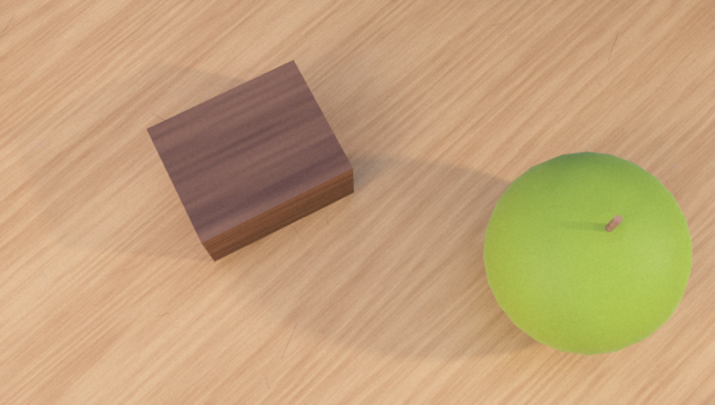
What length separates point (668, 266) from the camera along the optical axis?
272 mm

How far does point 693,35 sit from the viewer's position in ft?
1.175

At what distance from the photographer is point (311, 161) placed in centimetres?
31.4

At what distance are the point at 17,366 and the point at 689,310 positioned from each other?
245 mm

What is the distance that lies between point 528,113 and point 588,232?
0.295 ft

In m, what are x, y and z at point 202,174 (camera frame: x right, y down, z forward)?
(-0.054, -0.010, 0.313)

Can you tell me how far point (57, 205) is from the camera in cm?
33.9

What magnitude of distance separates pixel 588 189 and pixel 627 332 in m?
0.046

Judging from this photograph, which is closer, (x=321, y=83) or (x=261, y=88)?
(x=261, y=88)

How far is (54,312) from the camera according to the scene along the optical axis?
0.327 meters

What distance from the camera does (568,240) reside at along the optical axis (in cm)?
27.1

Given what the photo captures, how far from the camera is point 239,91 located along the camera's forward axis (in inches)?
12.66

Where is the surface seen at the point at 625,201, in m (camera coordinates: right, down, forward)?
(0.082, 0.000, 0.274)

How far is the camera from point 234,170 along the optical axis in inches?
12.32

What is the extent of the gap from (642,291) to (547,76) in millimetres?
114

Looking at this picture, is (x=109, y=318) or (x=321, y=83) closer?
(x=109, y=318)

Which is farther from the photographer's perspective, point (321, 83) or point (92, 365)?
point (321, 83)

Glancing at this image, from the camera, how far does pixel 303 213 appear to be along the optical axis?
33.3cm

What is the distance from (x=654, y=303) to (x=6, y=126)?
24.9 centimetres

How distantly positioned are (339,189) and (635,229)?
108mm

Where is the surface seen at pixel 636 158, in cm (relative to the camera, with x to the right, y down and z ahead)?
(10.7, -1.7, 34.3)
